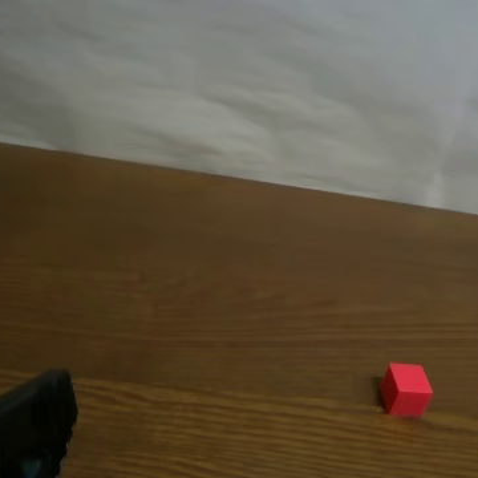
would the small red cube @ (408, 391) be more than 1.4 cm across Yes.
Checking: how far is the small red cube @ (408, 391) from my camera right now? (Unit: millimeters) 298 mm.
